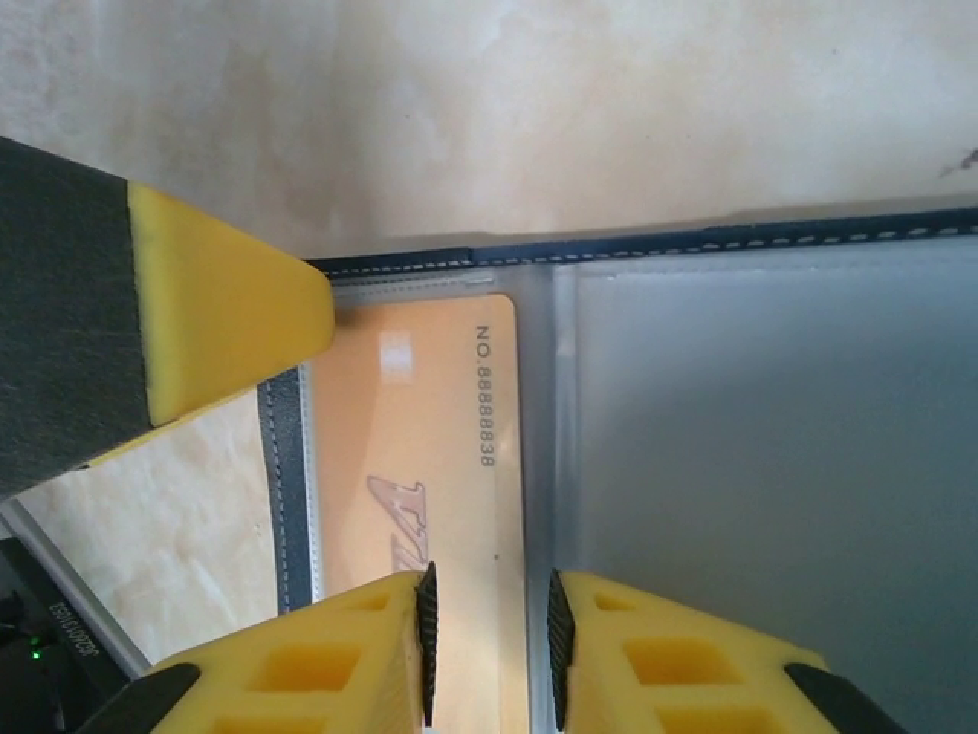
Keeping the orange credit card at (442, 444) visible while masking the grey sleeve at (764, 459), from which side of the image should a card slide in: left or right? right
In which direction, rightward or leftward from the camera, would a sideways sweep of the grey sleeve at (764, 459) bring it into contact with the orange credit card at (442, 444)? leftward
